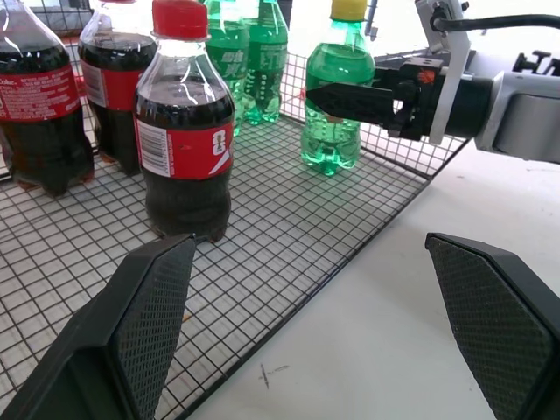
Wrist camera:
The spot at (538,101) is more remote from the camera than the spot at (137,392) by 16 cm.
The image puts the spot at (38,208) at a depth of 27 cm.
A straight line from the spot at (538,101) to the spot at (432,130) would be 7 cm long.
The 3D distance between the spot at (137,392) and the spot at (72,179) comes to 26 cm.
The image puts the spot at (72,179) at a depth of 27 cm.
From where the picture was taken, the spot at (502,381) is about 7 cm away.
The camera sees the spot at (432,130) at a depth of 27 cm.
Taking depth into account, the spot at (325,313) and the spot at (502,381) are 16 cm apart.
